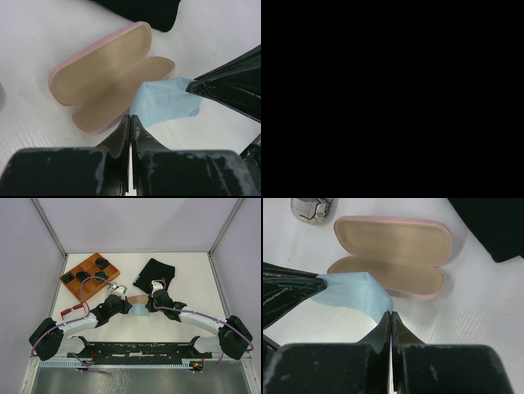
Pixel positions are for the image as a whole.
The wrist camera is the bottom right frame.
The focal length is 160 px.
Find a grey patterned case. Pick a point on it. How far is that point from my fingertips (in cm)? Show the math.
Where the fingertips would meet: at (391, 314), depth ≈ 14.9 cm
Grey patterned case: at (313, 208), depth ≈ 24.2 cm
Forward = object depth - fingertip depth = 24.2 - 14.9 = 9.3 cm
Right of the fingertips ≈ -12.0 cm
Down from the fingertips ≈ -15.3 cm
Total distance = √(forward² + right² + down²) = √(9.3² + (-12.0)² + (-15.3)²) = 21.6 cm
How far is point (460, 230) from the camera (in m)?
0.20
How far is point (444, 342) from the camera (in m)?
0.22
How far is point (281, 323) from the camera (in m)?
0.32
